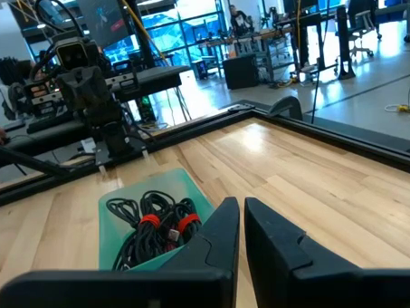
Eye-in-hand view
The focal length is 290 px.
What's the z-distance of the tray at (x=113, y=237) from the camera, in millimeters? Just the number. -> 347
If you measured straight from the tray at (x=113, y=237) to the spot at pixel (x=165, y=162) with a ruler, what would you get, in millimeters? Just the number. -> 314
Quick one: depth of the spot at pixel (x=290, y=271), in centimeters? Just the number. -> 6
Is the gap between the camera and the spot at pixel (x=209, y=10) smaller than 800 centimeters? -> yes
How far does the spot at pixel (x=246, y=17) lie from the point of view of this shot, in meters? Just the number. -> 4.47
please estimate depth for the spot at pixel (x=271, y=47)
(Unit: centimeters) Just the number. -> 469
